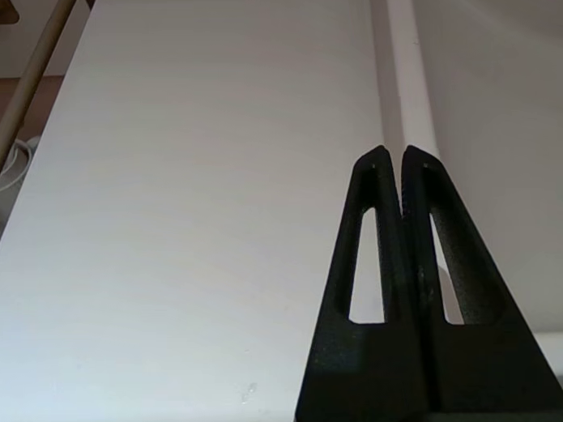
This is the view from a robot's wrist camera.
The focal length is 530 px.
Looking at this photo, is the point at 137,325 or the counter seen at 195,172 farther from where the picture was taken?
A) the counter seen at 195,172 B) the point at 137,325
A
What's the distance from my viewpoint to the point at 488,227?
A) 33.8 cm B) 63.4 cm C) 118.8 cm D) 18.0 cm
A
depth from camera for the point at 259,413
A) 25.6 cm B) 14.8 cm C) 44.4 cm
A
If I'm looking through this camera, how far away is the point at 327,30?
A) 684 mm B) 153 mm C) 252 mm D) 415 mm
D
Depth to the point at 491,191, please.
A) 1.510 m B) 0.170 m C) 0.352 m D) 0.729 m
C
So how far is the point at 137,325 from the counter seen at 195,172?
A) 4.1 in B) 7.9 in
A
